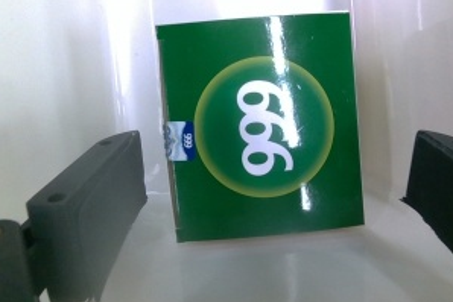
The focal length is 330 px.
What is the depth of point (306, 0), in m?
0.21
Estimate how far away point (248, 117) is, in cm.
12.7
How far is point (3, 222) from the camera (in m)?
0.06
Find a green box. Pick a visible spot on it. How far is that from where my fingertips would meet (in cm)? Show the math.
Where the fingertips would meet: at (273, 146), depth ≈ 11.2 cm
Green box: at (262, 146), depth ≈ 12.7 cm
Ahead = object depth - fingertip depth = 12.7 - 11.2 = 1.5 cm
Right of the fingertips ≈ -0.3 cm
Down from the fingertips ≈ 0.1 cm
Distance = sqrt(ahead^2 + right^2 + down^2) = sqrt(1.5^2 + (-0.3)^2 + 0.1^2) = 1.5 cm
